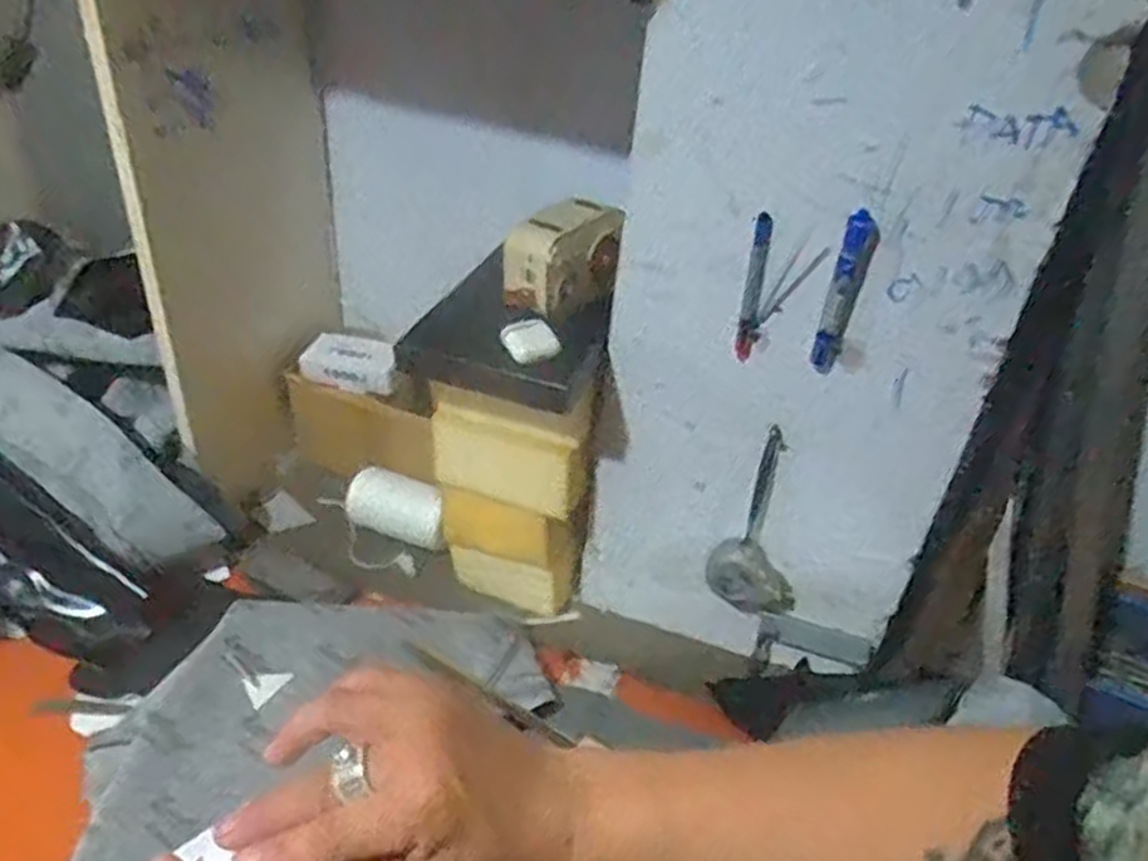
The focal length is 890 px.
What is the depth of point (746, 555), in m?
0.83
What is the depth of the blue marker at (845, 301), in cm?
71.3
